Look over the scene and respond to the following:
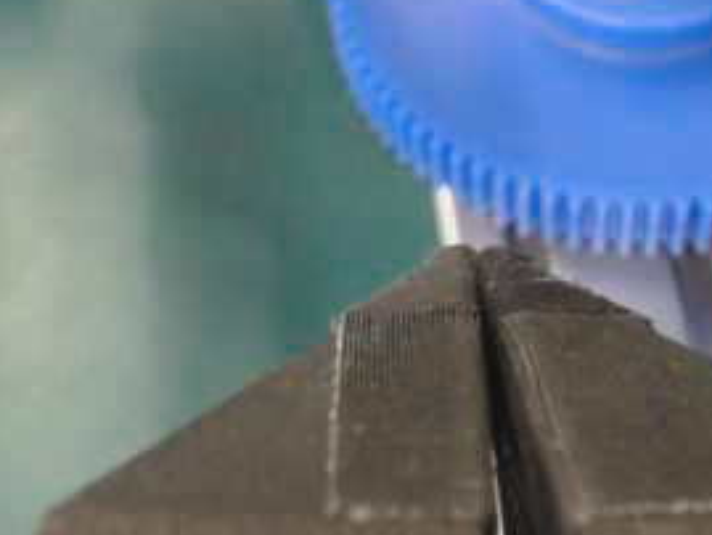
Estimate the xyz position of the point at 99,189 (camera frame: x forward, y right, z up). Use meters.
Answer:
(0.399, -0.059, 0.018)

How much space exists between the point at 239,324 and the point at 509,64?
9.0 centimetres

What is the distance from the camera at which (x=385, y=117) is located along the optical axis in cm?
33.1

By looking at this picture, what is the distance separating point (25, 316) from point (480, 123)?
0.397 feet

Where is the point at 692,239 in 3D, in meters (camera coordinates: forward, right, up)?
(0.315, 0.062, 0.005)

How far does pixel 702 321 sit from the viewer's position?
1.142 ft

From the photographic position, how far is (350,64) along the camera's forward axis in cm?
33.9

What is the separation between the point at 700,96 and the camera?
12.60 inches

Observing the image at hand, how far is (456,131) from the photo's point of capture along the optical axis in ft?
1.048

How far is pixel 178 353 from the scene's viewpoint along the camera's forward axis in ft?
1.231

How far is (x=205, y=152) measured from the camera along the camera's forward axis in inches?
15.80

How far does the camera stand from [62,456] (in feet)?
1.198

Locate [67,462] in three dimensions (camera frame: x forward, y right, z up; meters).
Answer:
(0.365, -0.061, -0.041)

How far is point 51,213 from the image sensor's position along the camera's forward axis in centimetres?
39.6

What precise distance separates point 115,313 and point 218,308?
0.90 inches
